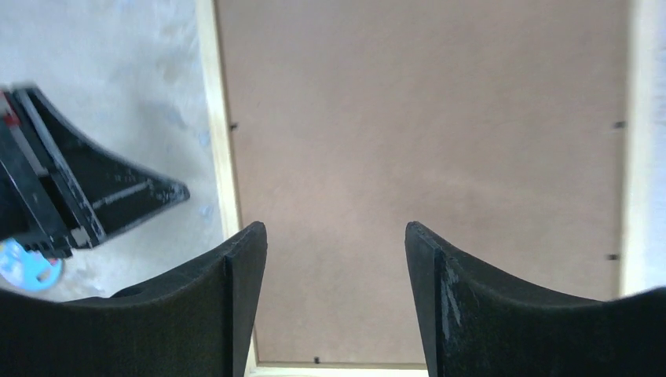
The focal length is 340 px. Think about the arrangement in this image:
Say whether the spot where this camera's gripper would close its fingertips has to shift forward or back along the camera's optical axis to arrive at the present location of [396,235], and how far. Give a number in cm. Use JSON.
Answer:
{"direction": "forward", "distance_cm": 13.9}

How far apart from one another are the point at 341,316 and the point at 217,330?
0.763 ft

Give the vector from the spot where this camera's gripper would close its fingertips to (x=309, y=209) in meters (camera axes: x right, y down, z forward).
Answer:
(-0.024, -0.002, 0.146)

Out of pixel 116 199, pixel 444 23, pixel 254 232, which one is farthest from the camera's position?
pixel 444 23

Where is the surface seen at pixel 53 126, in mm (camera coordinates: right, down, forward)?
(-169, -40, 198)

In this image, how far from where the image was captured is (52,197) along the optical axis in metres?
0.191

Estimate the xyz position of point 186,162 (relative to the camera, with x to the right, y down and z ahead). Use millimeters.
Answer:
(-139, -29, 308)

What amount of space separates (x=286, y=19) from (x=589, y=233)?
11.70 inches

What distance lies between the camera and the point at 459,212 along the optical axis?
0.278m

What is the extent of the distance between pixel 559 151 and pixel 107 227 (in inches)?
12.73

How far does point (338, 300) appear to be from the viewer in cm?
30.5

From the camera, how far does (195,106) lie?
299 millimetres

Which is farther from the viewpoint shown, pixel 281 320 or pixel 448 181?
pixel 281 320

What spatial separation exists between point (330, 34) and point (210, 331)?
0.812 ft

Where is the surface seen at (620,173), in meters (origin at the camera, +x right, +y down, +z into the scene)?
(0.216, -0.016, 0.258)

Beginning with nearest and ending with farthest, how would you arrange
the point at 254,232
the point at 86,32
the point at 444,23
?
the point at 254,232 → the point at 444,23 → the point at 86,32

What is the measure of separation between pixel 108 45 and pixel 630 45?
0.422 meters

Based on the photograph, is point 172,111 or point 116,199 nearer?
point 116,199

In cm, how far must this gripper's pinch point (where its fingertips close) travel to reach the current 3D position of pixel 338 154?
14.4

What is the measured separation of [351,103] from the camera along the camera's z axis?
0.277 m

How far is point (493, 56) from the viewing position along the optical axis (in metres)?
0.257

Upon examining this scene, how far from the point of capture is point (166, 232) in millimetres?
322

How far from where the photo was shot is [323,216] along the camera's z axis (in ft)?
0.967

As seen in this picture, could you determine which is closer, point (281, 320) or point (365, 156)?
point (365, 156)

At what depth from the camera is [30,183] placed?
18.0 cm

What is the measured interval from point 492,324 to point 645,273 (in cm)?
29.6

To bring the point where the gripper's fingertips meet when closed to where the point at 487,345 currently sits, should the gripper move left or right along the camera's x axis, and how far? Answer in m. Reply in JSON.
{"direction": "right", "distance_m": 0.032}
